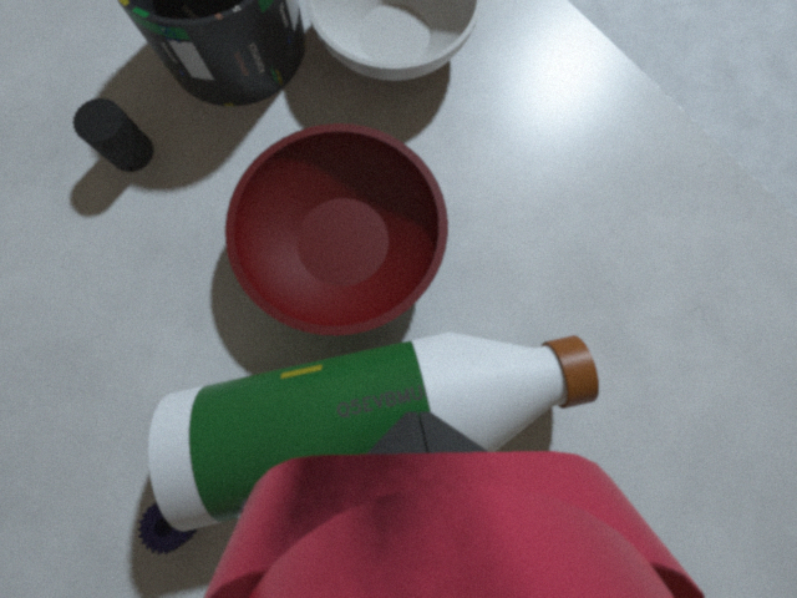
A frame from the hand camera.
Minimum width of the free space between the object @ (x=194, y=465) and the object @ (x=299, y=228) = 0.3 inches
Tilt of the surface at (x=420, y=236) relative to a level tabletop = 44°
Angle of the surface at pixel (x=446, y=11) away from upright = 49°
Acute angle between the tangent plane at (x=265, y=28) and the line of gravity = 1°
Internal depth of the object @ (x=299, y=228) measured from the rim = 1.0 inches
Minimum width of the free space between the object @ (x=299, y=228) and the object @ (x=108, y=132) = 2.5 inches
